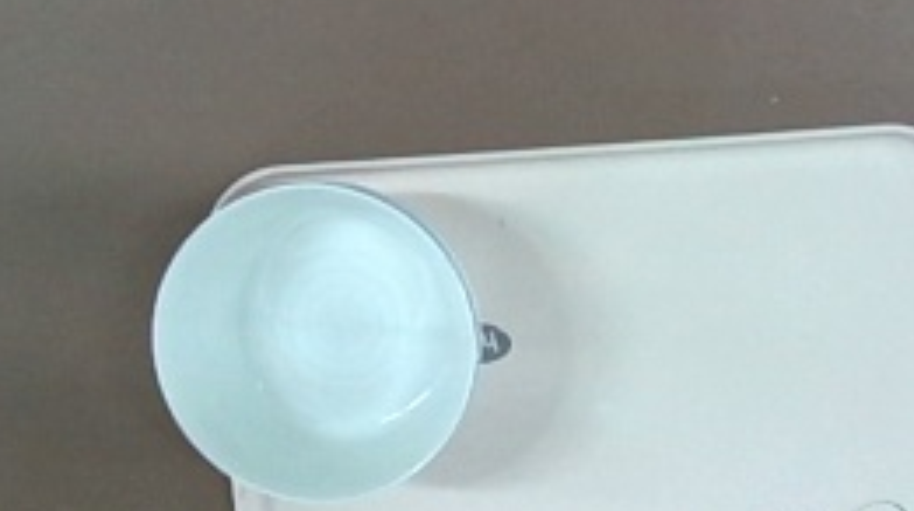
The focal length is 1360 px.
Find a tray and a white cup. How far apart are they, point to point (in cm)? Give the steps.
Tray: pixel (705, 404), depth ≈ 55.8 cm
White cup: pixel (323, 334), depth ≈ 54.3 cm
Gap in the image plane ≈ 15.6 cm
Depth gap = 55.8 − 54.3 = 1.5 cm
Straight-line distance = √(gap in the image plane² + depth gap²) = √(15.6² + 1.5²) = 15.7 cm
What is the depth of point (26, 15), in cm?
54.2
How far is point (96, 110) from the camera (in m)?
0.547
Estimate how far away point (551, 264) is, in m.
0.551
